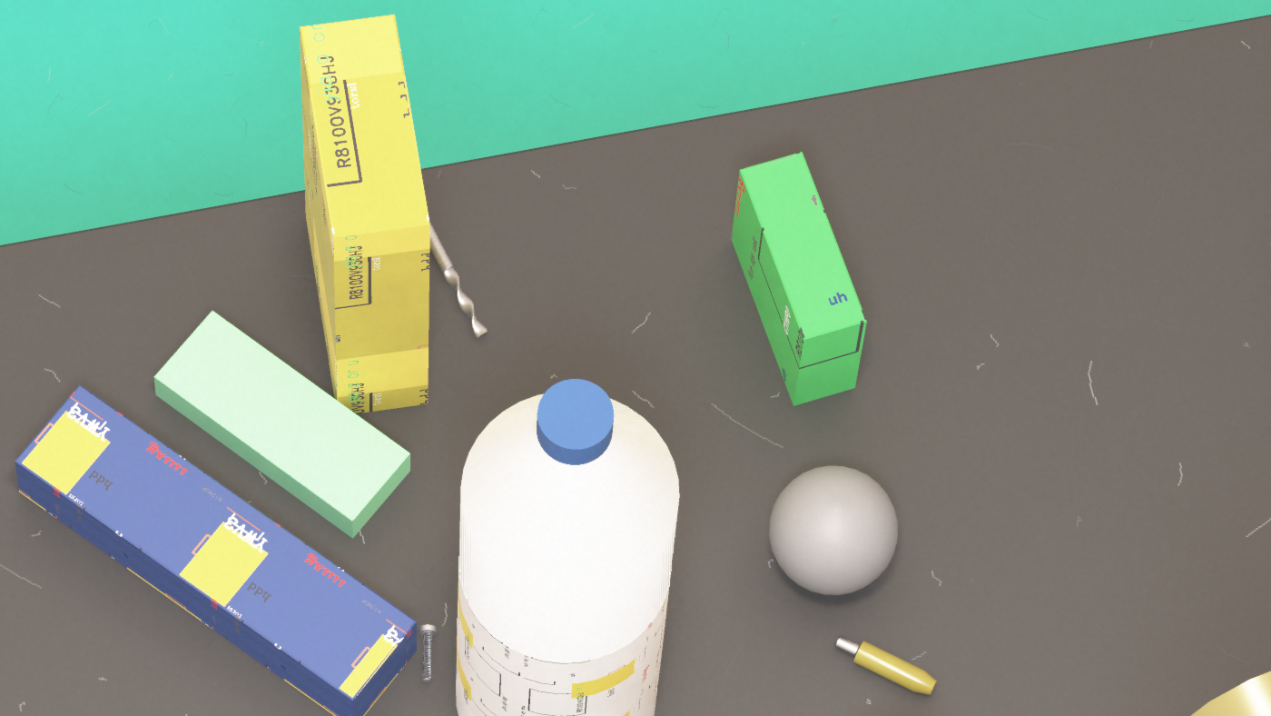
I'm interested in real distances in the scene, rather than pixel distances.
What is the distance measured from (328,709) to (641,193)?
0.945 feet

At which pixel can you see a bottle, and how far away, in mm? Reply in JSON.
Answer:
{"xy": [565, 559], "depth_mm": 2338}

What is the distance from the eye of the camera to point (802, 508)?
2.563m

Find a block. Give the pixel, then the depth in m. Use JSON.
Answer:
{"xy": [282, 423], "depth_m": 2.604}

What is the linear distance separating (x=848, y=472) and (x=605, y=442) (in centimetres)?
29.6

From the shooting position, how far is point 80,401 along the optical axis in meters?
2.587

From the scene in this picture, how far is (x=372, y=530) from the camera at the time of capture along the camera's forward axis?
8.555ft

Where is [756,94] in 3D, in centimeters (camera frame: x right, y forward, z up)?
(7.1, 345.4, 15.4)

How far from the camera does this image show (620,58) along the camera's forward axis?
3461 mm

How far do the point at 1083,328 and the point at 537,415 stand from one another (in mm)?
439

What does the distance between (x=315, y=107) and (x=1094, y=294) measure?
1.308ft

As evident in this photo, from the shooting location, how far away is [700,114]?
3.448 meters

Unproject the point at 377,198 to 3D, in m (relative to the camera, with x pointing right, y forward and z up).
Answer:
(-0.108, 2.463, 0.067)

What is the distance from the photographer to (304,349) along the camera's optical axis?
2642mm

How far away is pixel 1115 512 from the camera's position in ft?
8.610

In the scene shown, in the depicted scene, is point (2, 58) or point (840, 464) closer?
point (840, 464)

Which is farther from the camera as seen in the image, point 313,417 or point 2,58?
point 2,58

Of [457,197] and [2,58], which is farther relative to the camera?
[2,58]

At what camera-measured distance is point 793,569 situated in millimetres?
2571
